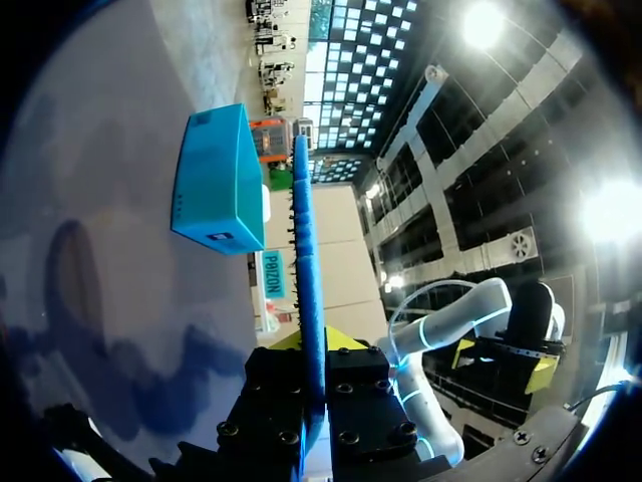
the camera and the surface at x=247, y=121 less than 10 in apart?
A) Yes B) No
B)
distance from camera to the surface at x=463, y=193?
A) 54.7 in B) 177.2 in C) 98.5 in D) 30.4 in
B)
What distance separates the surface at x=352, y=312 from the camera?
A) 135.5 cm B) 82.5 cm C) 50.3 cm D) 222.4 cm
D)
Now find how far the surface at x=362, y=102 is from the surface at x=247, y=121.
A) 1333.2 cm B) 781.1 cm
B)
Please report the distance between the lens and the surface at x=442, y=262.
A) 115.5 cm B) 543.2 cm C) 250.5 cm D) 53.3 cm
B)
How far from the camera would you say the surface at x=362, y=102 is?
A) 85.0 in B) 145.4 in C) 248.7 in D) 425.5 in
C)
